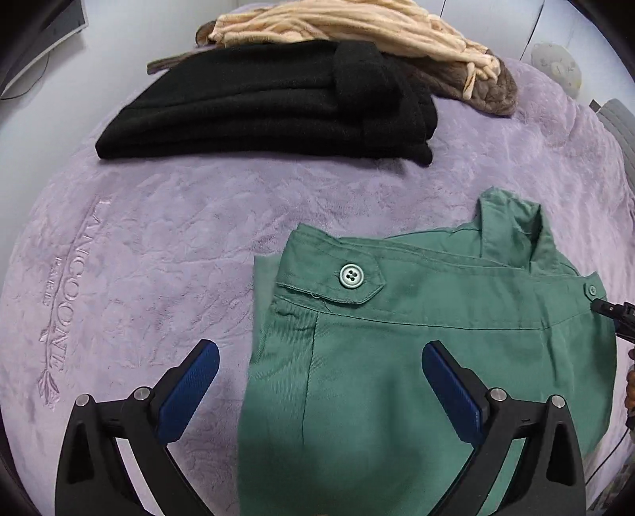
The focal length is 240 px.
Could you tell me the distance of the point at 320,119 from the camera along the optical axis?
0.206 m

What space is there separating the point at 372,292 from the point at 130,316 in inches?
7.63

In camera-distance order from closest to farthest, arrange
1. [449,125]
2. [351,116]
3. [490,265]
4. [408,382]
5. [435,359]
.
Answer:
[435,359] < [408,382] < [490,265] < [351,116] < [449,125]

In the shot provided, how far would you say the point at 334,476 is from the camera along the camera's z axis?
113 millimetres

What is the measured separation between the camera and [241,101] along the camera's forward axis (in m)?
0.200

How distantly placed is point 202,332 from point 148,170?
0.209 m

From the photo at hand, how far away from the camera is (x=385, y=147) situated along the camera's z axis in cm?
22.2

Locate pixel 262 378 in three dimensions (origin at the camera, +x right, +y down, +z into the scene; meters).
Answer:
(-0.036, 0.067, 0.141)

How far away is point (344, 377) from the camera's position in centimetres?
14.2

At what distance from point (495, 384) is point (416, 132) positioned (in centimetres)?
23.1

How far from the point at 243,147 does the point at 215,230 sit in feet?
0.334

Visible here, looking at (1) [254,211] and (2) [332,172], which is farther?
(2) [332,172]

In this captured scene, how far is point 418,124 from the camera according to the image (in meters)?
0.193

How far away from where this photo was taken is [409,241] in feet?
0.612

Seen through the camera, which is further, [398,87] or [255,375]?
[398,87]

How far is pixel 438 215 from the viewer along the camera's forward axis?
0.722ft

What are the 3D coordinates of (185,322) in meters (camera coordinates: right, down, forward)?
(-0.101, 0.039, 0.162)

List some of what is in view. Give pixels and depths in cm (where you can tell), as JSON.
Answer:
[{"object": "beige-and-brown plush throw", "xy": [357, 35]}, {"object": "purple blanket", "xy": [158, 237], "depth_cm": 18.6}, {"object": "green trousers", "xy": [417, 349]}, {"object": "black folded garment", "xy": [270, 106], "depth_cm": 20.0}]
